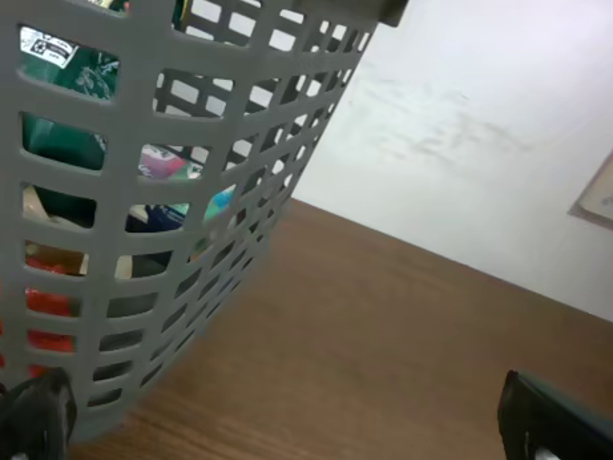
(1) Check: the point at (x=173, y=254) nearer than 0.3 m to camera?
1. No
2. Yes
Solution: 2
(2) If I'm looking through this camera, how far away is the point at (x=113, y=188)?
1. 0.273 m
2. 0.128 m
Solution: 2
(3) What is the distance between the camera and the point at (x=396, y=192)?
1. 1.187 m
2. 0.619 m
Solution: 2
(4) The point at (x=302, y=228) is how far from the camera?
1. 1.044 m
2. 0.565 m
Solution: 2
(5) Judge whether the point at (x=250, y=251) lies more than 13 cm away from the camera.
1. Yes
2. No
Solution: 1
